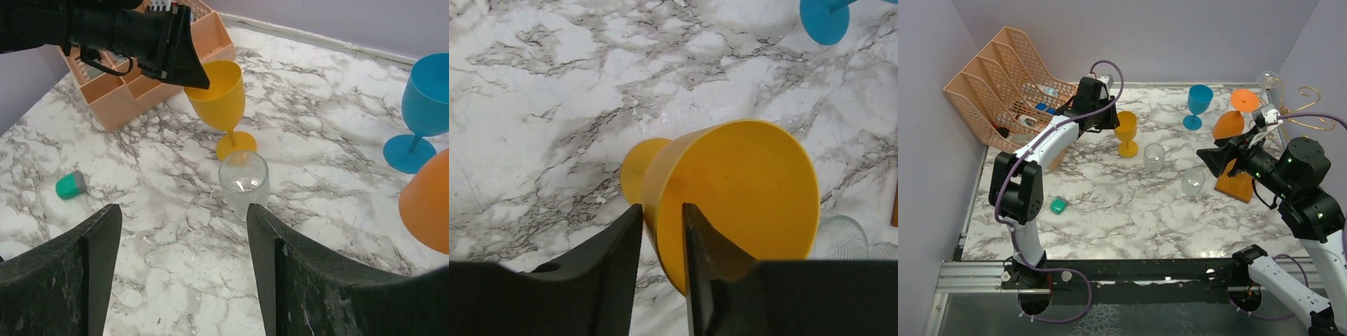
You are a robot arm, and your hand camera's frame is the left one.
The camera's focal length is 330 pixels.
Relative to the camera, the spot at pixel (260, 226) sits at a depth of 0.118 m.
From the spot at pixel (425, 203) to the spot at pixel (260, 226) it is 0.212 m.
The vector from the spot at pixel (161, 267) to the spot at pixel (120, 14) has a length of 0.362 m.
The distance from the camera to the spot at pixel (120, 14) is 0.364 m.
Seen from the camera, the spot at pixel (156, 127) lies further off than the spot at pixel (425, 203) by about 0.389 m.
